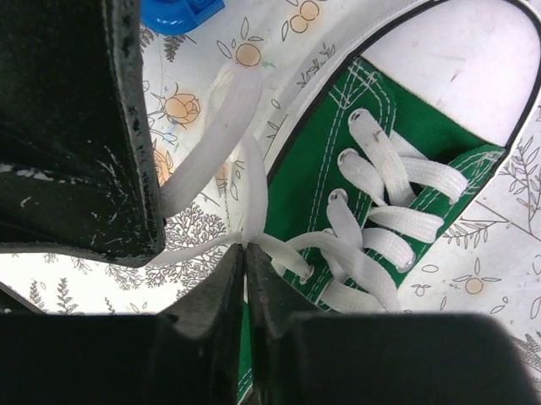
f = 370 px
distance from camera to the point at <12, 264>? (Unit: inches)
8.4 in
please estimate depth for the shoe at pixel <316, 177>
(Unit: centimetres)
16.3 cm
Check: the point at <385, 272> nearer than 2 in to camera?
no
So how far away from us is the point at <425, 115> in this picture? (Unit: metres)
0.149 m
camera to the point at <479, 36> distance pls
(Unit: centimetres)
14.5 cm
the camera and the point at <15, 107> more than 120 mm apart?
no
